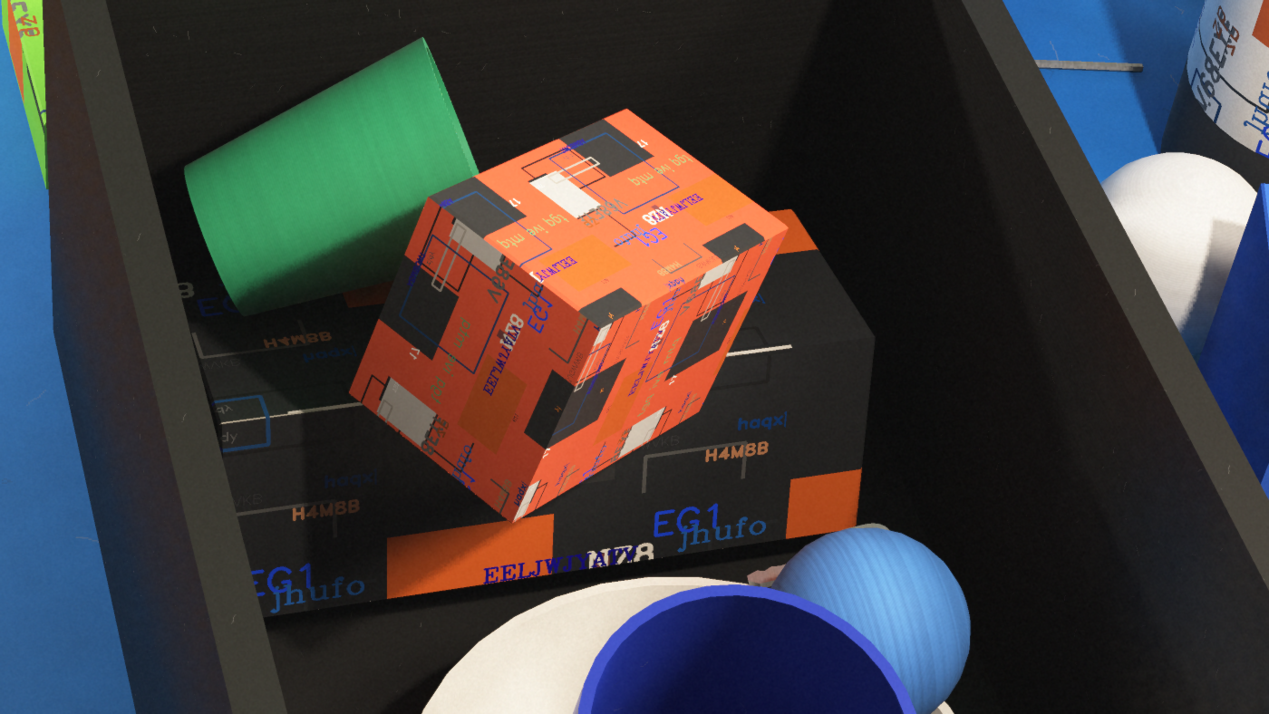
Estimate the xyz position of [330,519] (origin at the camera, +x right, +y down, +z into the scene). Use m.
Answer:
(-0.086, 0.046, 0.897)

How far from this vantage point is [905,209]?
96.2 centimetres

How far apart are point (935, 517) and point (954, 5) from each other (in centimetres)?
16.4

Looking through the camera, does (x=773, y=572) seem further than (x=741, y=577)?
No

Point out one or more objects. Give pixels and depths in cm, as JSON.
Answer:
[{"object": "box", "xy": [564, 310], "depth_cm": 80.6}]

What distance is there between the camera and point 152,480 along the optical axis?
0.79 m

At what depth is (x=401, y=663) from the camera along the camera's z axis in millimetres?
925

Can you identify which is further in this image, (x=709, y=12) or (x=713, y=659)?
(x=709, y=12)

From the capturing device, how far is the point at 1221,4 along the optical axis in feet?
3.46

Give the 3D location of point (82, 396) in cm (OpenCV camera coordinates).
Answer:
(-16.3, 1.2, 93.7)

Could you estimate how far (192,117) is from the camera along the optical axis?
936 millimetres

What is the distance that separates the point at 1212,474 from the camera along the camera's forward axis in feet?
2.57

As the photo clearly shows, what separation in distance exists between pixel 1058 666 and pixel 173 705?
25.0 centimetres

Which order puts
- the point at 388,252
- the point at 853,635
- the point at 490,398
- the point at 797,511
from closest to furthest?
the point at 853,635, the point at 490,398, the point at 388,252, the point at 797,511

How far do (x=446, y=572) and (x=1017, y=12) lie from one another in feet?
1.20

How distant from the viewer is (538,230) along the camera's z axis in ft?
2.71

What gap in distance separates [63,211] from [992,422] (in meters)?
0.28

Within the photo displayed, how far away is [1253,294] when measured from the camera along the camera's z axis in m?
0.96
